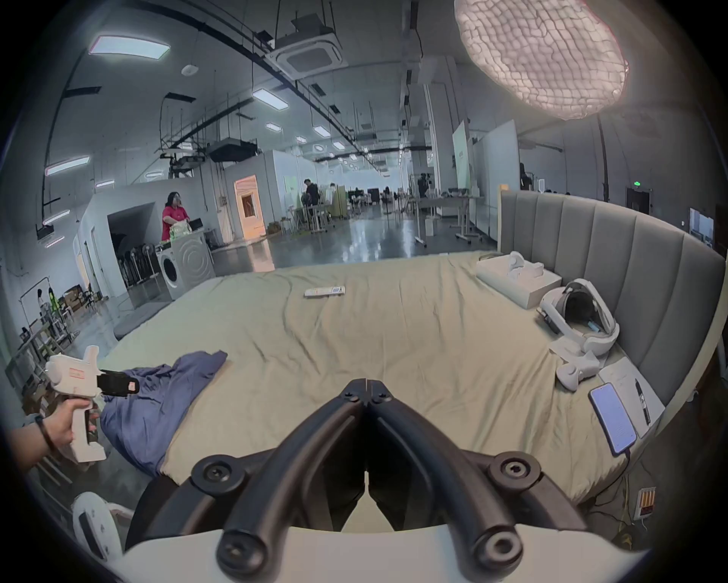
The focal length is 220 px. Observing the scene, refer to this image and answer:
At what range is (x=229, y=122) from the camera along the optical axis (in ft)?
15.790

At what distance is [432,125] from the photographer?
4.608 m

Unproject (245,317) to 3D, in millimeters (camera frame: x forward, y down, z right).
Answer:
(718, 92, -438)

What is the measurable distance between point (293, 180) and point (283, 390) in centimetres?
790.7

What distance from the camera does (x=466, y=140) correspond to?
9.808ft

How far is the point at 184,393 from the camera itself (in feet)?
1.198

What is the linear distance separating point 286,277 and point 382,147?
723.6 cm

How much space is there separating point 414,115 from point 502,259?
7.349 metres

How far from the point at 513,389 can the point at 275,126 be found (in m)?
8.759

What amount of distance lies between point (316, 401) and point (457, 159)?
15.833 ft

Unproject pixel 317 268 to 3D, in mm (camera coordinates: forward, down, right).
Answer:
(1134, -124, -250)

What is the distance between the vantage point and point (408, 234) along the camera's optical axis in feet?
13.377

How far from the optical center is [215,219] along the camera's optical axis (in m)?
6.267

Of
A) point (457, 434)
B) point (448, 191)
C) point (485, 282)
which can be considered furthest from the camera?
point (448, 191)

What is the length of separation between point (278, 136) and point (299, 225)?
357.5 centimetres

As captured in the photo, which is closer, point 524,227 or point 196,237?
point 524,227

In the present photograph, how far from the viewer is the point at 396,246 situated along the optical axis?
11.097 feet

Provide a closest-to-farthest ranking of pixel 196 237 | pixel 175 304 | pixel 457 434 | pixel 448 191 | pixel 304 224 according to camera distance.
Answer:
1. pixel 457 434
2. pixel 175 304
3. pixel 196 237
4. pixel 448 191
5. pixel 304 224

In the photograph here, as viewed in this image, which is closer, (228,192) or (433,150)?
(433,150)

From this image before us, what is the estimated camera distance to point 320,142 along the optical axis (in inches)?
246.66

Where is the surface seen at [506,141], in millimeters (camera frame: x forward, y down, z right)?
(1940, -1949, 1849)

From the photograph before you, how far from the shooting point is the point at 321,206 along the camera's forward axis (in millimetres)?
6037
